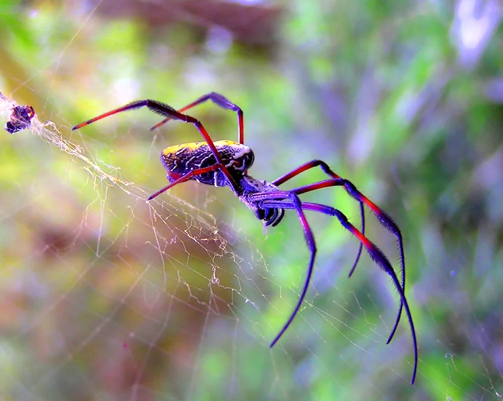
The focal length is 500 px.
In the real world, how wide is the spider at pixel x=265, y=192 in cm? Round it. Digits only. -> 5
